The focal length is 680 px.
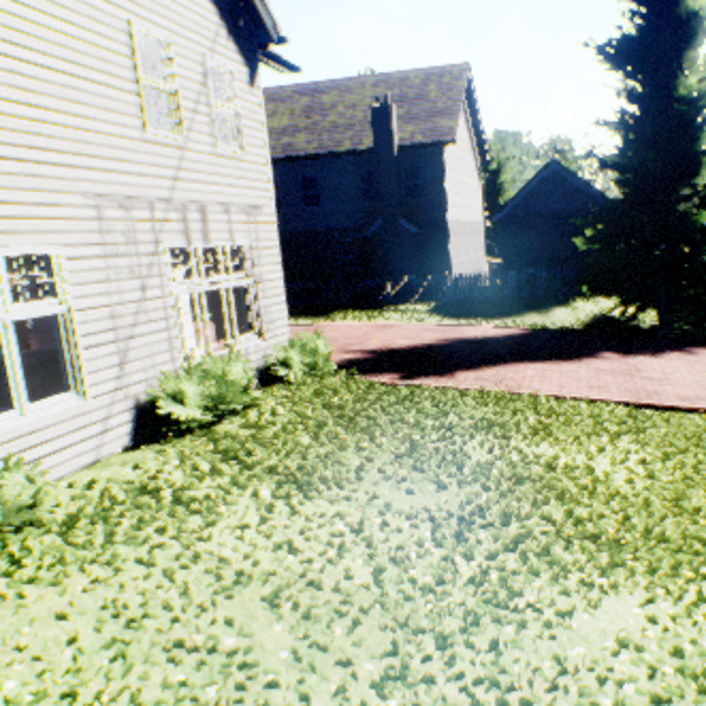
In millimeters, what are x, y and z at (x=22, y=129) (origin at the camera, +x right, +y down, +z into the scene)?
(-3821, -2633, 8851)

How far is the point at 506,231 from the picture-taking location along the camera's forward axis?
100ft

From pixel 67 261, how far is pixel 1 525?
11.6ft

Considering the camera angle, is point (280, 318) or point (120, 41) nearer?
point (120, 41)

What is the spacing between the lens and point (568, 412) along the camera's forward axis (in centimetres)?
1294

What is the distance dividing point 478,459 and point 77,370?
5.61 meters

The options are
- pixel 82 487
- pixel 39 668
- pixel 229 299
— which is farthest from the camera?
pixel 229 299

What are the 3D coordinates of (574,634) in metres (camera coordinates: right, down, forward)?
(1.97, 2.50, 5.74)

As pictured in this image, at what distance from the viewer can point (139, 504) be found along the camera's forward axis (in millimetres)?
7705

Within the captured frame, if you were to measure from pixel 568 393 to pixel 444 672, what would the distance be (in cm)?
1030

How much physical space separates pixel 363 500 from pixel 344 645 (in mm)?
2797

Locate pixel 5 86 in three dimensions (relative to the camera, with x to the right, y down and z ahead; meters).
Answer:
(-3.91, -3.05, 8.66)

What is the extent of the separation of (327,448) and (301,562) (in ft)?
9.67

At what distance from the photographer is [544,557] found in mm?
6987

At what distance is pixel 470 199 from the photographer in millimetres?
36895

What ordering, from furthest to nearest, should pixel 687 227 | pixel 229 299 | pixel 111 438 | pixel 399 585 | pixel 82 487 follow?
pixel 687 227, pixel 229 299, pixel 111 438, pixel 82 487, pixel 399 585

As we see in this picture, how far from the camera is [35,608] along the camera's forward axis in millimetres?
6105

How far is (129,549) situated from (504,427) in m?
6.72

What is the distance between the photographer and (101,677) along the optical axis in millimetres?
5438

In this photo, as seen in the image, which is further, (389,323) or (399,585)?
(389,323)

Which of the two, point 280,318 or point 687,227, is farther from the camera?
point 687,227

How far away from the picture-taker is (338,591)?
21.4 feet

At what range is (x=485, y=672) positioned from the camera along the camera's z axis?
5.20 m
